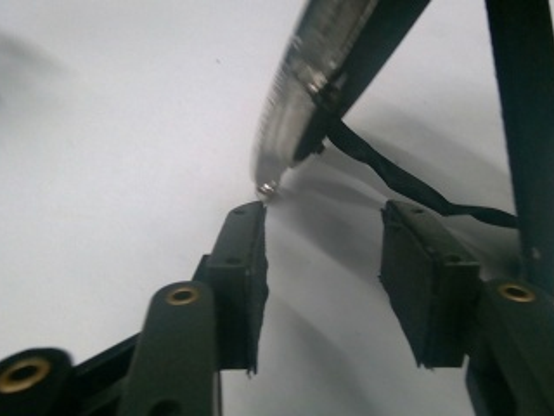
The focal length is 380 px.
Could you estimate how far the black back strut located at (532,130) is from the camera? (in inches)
3.7 in

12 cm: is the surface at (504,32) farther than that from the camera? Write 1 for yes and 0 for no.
0

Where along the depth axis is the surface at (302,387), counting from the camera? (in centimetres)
12.3 cm

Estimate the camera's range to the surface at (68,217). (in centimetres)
17.4 cm

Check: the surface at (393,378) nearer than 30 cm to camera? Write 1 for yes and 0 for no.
1

